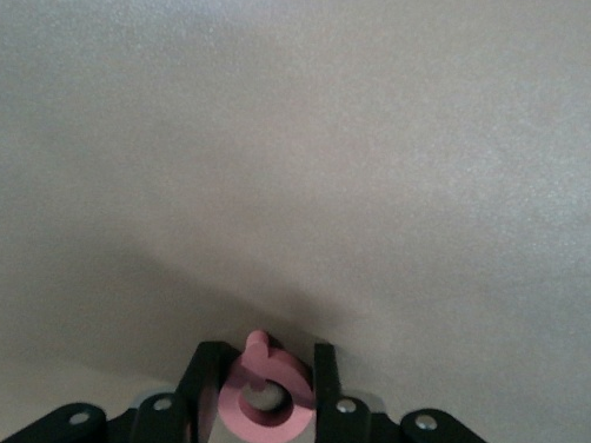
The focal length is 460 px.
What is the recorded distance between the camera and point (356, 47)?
0.439 feet

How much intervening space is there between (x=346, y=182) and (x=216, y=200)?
42 millimetres

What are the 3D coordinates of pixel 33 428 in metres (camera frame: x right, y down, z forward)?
(-0.061, 0.048, 0.106)

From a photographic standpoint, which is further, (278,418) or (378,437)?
(278,418)

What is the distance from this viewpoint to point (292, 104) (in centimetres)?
13.7

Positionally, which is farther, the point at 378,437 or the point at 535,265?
the point at 535,265

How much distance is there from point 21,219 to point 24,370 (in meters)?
0.054

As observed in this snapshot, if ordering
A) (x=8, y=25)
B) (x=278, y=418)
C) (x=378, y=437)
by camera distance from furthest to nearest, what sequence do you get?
1. (x=278, y=418)
2. (x=8, y=25)
3. (x=378, y=437)

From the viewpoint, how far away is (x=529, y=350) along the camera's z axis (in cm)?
15.5

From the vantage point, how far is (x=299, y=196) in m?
0.144

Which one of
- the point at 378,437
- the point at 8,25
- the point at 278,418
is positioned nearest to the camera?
the point at 378,437

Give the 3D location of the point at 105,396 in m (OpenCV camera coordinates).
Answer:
(-0.067, 0.061, 0.160)

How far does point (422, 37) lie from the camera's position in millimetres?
133

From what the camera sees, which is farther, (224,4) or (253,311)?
(253,311)

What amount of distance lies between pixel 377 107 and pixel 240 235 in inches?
2.29

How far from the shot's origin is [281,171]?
14.2 centimetres

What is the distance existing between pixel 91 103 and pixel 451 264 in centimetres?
12.4

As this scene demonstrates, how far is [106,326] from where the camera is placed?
0.154m

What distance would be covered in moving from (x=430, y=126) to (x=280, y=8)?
57 millimetres

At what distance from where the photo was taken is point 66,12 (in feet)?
0.433

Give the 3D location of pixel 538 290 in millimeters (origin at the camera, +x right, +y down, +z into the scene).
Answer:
(80, 23, 150)

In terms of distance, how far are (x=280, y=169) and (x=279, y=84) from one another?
0.084 ft

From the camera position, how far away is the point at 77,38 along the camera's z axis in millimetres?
134
